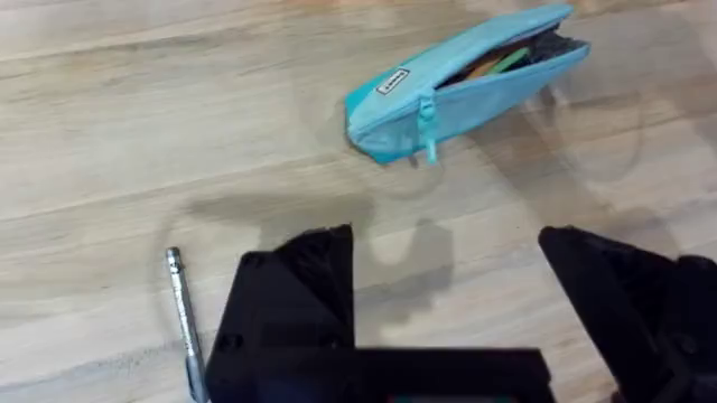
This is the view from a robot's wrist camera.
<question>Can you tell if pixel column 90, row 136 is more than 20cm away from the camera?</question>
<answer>yes</answer>
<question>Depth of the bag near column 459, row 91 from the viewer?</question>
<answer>33cm</answer>
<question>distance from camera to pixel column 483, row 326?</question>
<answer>42cm</answer>
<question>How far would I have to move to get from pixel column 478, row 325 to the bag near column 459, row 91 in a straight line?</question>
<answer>24cm</answer>
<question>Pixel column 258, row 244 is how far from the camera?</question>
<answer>39cm</answer>
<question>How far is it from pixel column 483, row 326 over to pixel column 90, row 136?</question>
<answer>42cm</answer>
